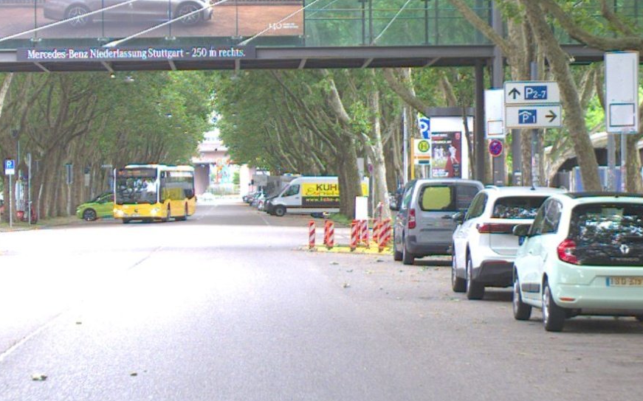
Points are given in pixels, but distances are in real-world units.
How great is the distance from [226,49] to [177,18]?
1645 millimetres

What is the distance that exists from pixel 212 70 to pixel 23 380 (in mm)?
49315

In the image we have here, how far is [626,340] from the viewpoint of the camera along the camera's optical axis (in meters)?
26.7

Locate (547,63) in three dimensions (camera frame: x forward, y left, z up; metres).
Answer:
(57.51, -5.13, 3.11)

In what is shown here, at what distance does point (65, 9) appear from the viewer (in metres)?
64.4

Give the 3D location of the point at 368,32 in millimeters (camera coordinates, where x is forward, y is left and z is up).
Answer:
(64422, -1200, 4237)

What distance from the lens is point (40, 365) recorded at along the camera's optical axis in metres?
21.7

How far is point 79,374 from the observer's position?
20645 mm

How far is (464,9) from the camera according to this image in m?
64.6

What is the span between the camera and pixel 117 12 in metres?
64.2

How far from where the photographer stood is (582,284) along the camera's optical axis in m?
27.6

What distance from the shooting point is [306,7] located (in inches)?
2543

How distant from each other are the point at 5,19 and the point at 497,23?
13727mm

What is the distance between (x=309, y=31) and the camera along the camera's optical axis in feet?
212

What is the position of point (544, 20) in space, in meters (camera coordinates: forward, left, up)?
(48.61, -4.27, 3.44)

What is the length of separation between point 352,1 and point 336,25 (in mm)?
760
